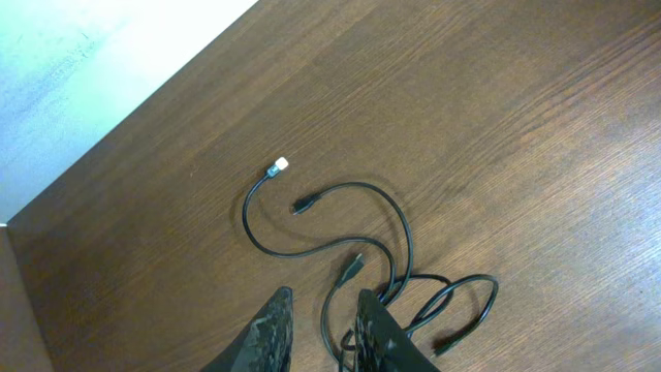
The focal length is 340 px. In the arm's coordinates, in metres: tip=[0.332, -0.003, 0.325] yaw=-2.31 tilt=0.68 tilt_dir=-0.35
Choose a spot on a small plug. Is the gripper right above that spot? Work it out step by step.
Small plug: pixel (352, 269)
Where the gripper would land: (410, 259)
Gap right in the image ≈ -0.070 m
Gap up in the image ≈ -0.014 m
Image right, in the arm's axes = (cos(yaw), sin(yaw)) = (cos(-2.31), sin(-2.31)) = (-0.674, -0.739)
Image up, in the arm's axes = (-sin(yaw), cos(yaw)) = (0.739, -0.674)
Move = gap right · image right + gap up · image up = -0.070 · (-0.674, -0.739) + (-0.014) · (0.739, -0.674) = (0.037, 0.061) m
Target = tip + move = (0.332, -0.003) + (0.037, 0.061) = (0.369, 0.058) m
Distance to move = √(0.037² + 0.061²) = 0.071 m
Lined up (within 0.02 m)? 0.071 ≥ 0.02, so no
